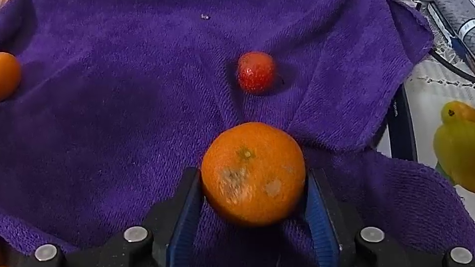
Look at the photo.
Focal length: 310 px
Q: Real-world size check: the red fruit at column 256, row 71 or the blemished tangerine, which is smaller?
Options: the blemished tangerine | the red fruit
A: the red fruit
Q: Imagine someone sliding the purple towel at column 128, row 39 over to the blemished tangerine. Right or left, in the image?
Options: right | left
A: right
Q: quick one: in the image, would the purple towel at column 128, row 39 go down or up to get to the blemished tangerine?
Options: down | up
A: down
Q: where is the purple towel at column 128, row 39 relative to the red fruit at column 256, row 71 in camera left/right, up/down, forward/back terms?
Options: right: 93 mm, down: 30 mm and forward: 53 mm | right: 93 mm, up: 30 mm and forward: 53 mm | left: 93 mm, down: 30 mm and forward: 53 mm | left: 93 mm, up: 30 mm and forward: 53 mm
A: left: 93 mm, up: 30 mm and forward: 53 mm
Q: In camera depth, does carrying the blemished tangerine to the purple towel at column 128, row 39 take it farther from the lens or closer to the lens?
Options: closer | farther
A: farther
